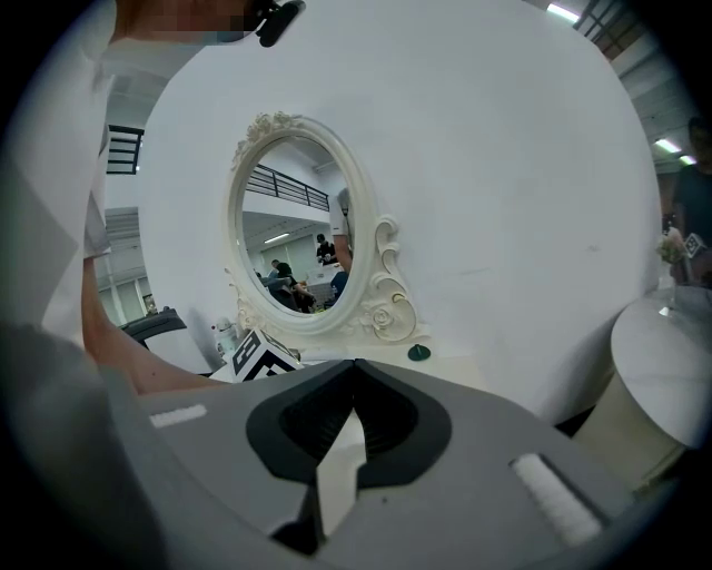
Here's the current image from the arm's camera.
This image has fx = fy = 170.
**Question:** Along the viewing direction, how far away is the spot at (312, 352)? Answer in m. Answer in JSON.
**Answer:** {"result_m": 0.456}

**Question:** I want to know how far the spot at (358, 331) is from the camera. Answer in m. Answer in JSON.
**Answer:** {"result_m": 0.461}

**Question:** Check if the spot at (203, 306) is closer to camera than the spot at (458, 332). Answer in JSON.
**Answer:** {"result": false}

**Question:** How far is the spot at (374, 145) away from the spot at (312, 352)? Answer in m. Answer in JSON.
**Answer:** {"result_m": 0.572}

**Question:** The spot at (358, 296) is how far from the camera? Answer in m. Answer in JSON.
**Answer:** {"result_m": 0.425}

